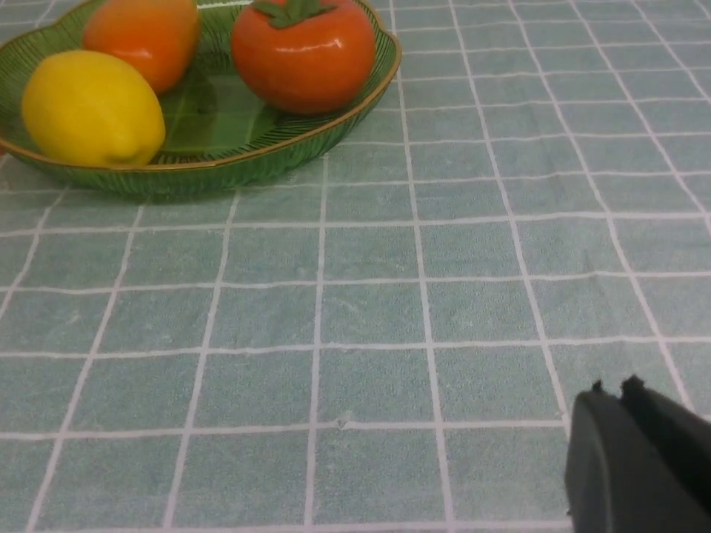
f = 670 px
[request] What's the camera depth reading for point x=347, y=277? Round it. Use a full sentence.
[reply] The distance from the camera to point x=347, y=277 is 32 cm.
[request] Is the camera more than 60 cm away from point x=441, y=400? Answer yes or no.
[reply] No.
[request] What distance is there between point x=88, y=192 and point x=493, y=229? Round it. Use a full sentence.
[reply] The distance separating point x=88, y=192 and point x=493, y=229 is roughly 22 cm.
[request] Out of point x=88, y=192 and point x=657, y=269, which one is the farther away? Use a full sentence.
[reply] Comparing point x=88, y=192 with point x=657, y=269, the object at greater depth is point x=88, y=192.
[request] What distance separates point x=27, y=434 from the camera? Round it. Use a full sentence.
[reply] Point x=27, y=434 sits 26 cm from the camera.
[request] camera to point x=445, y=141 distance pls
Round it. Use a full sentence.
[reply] The camera sees point x=445, y=141 at a depth of 41 cm.
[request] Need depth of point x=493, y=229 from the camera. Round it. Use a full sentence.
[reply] In camera coordinates, point x=493, y=229 has a depth of 34 cm.
